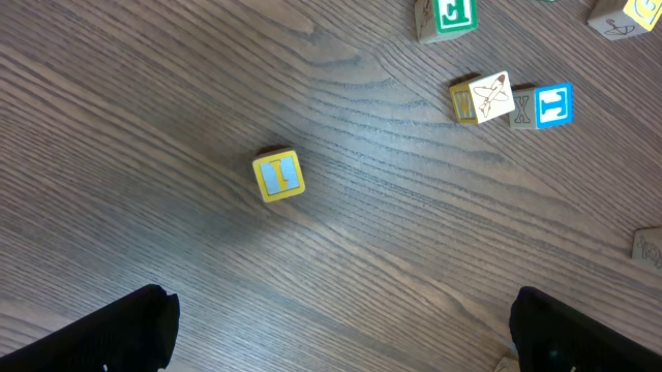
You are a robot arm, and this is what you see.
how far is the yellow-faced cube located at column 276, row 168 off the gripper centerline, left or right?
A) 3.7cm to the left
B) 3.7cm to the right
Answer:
A) 3.7cm to the left
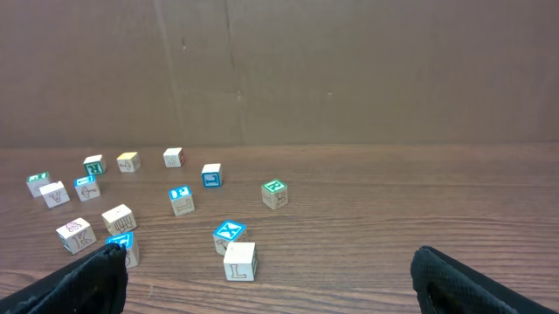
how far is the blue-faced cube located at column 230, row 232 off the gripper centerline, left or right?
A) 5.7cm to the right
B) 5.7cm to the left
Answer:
B) 5.7cm to the left
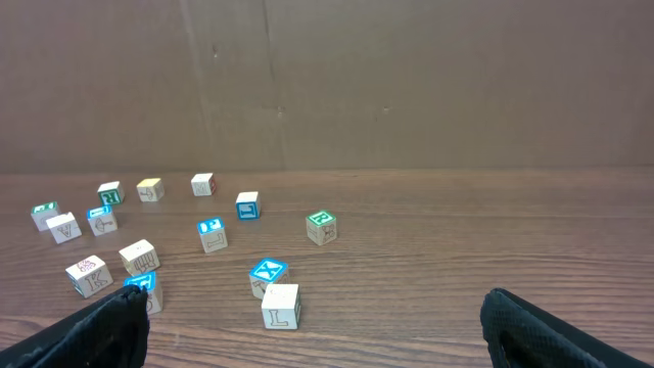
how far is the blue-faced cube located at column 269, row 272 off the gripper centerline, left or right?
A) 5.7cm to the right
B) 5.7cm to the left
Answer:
B) 5.7cm to the left
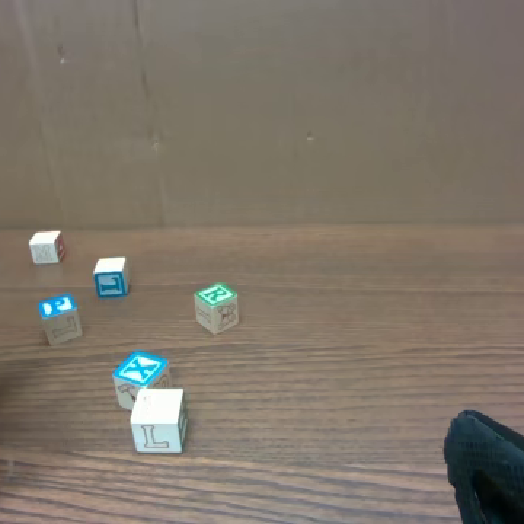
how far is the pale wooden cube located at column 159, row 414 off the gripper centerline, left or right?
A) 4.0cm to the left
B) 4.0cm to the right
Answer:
A) 4.0cm to the left
